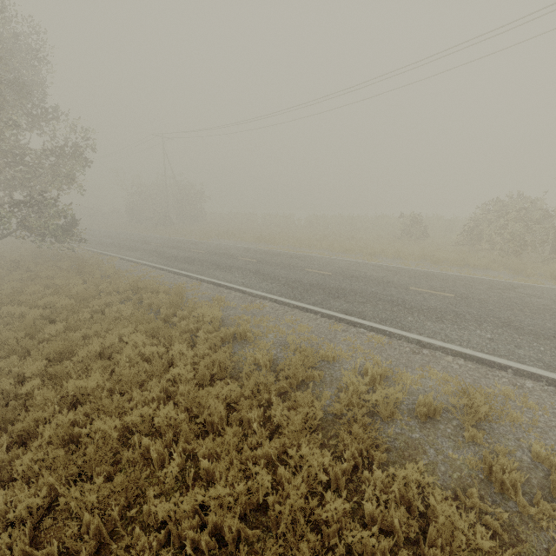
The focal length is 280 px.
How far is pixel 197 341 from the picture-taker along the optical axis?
744cm

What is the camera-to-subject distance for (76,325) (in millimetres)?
8938

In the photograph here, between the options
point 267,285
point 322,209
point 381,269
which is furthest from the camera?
point 322,209

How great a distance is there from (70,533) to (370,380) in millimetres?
5251

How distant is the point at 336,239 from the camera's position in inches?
914

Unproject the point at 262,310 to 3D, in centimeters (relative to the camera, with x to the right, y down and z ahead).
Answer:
(-54, 117, 995)

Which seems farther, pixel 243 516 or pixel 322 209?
pixel 322 209

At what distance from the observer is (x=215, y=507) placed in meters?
3.57

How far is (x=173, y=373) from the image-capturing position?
6086 mm

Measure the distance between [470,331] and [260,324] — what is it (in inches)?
234

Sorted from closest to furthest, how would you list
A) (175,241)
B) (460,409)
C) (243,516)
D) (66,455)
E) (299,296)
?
(243,516), (66,455), (460,409), (299,296), (175,241)

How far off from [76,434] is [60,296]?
8.69 metres

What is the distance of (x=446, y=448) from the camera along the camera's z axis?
175 inches

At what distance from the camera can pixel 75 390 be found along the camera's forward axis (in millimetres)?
5637

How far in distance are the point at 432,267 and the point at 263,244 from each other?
12801 millimetres

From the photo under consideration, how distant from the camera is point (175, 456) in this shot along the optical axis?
13.7ft

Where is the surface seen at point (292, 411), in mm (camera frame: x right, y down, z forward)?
(257, 2391, 4984)

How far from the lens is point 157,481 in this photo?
14.0 feet

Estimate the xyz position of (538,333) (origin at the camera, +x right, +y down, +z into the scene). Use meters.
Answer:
(6.82, 1.45, 7.29)

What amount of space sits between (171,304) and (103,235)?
2570cm

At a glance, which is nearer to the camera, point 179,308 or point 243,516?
point 243,516

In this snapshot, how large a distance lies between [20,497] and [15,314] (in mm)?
8393

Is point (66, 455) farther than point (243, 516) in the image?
Yes
